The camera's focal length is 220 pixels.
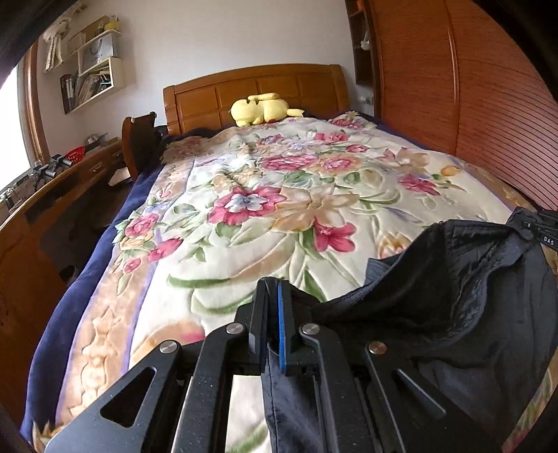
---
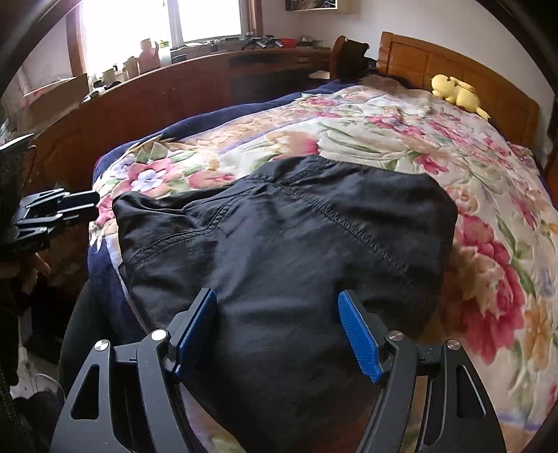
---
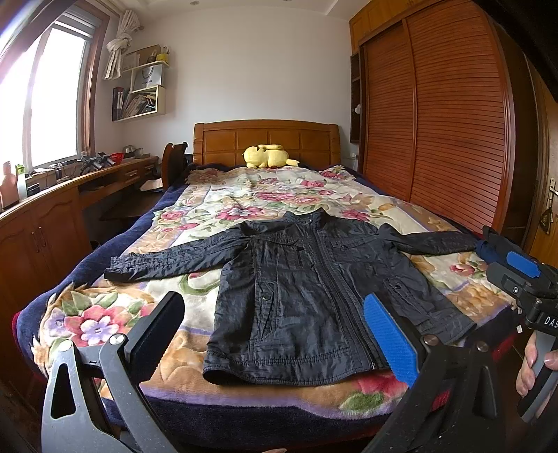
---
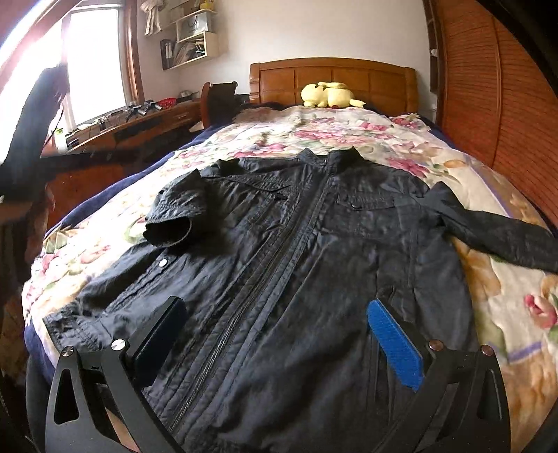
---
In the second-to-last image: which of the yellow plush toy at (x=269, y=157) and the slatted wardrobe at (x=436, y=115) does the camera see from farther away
yellow plush toy
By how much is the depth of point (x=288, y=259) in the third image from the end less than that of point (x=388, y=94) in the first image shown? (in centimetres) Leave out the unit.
92.0
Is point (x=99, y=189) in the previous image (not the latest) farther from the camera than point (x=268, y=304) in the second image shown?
yes
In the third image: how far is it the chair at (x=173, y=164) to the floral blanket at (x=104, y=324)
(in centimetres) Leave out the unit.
126.6
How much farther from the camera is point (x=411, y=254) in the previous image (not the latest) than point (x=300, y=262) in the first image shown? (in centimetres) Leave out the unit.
23.7
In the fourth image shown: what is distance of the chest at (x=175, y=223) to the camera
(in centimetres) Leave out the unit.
33.5
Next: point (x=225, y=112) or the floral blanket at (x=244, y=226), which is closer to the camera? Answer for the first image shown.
floral blanket at (x=244, y=226)
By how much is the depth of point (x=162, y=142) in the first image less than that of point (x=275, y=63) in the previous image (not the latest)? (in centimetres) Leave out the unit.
43.1
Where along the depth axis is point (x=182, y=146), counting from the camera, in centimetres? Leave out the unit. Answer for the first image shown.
113.6
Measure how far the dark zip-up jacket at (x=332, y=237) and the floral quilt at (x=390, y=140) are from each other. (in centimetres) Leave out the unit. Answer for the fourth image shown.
75.9
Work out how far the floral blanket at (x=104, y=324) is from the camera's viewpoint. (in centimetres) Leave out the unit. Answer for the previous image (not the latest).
30.6
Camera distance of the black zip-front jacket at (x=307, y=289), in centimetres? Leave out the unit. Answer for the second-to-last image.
43.7
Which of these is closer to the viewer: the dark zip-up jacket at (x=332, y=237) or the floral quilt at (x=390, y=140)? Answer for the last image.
dark zip-up jacket
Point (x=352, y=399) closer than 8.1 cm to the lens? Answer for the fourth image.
no
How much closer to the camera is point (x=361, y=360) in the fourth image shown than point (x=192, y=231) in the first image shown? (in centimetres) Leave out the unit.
31.5
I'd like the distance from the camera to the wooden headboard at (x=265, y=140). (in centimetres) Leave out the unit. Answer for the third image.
188.0
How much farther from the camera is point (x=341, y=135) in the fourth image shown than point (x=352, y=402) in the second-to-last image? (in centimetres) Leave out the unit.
69.3
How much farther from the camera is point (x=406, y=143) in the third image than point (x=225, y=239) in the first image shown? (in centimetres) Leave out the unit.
68.2
